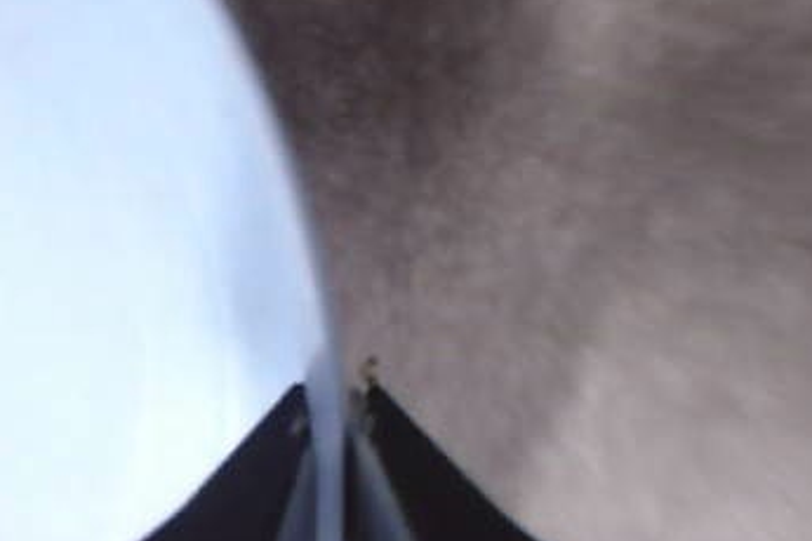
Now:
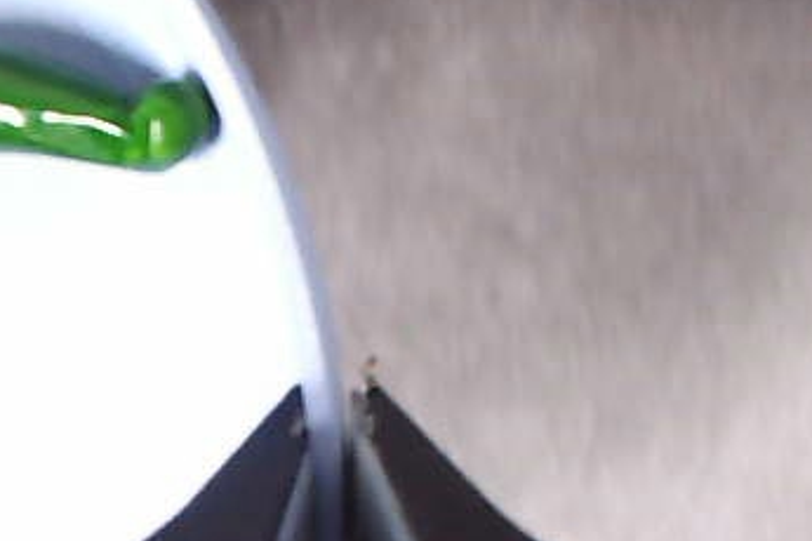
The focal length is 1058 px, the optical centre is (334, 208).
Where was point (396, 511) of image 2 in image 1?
on the gripper
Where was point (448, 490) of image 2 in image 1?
on the gripper
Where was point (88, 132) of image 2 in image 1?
out of view
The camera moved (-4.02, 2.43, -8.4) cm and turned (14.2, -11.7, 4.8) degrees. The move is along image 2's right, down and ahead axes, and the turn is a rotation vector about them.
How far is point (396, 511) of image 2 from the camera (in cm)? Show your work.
Same point in image 1: it moves with the camera, so can't triangulate
Estimated depth ≈ 9.7 cm
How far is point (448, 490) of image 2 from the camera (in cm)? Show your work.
Same point in image 1: it moves with the camera, so can't triangulate
Estimated depth ≈ 10.1 cm
